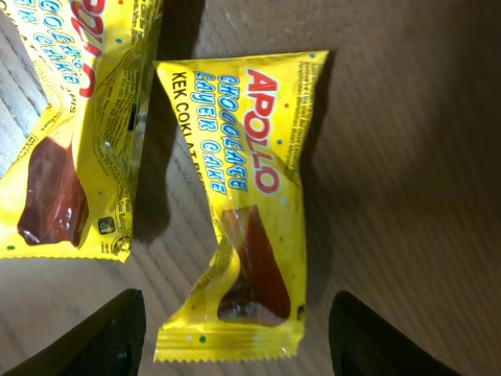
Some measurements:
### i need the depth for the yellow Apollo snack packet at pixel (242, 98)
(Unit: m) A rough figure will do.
0.10 metres

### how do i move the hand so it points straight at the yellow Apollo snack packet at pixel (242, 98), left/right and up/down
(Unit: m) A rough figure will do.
0.00 metres to the right, 0.05 metres up

